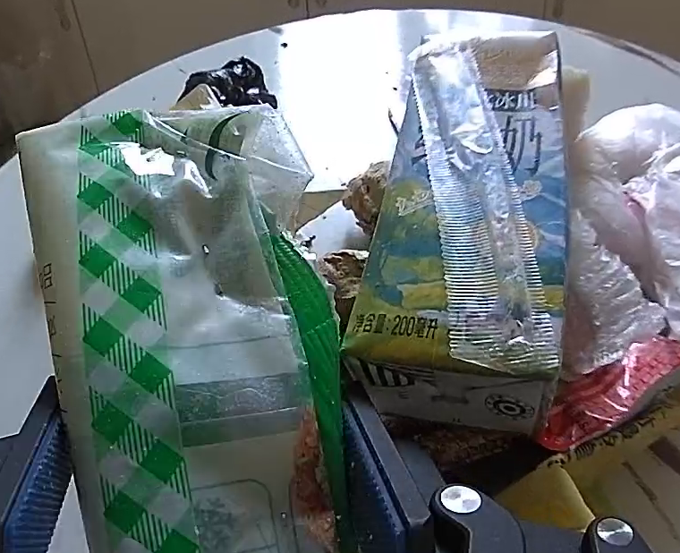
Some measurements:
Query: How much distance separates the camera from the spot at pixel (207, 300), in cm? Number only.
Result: 9.7
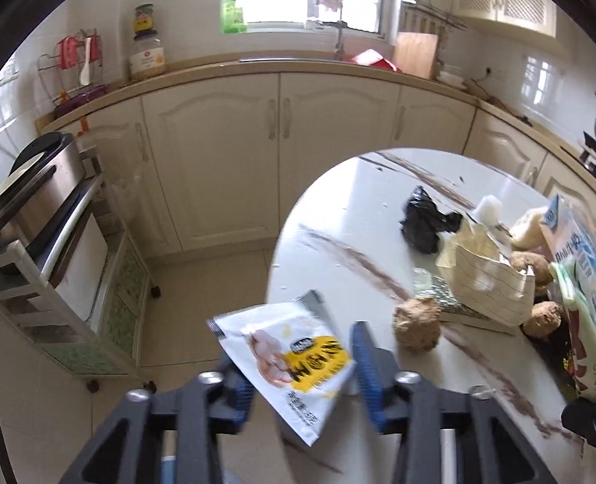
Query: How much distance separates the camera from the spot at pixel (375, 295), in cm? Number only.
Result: 15.5
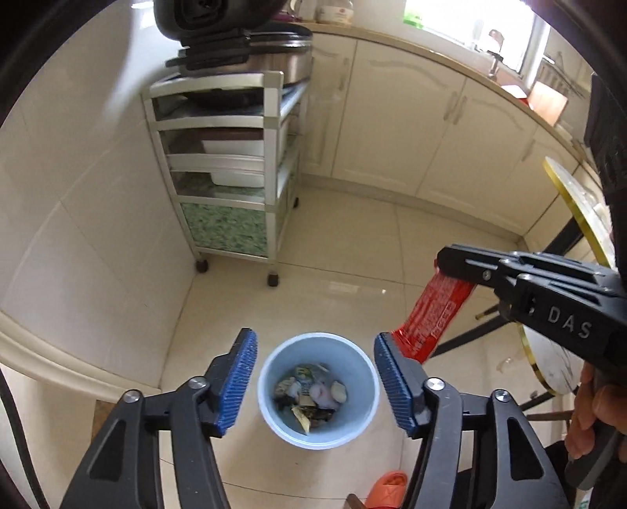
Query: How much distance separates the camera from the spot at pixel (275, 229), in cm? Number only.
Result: 67.7
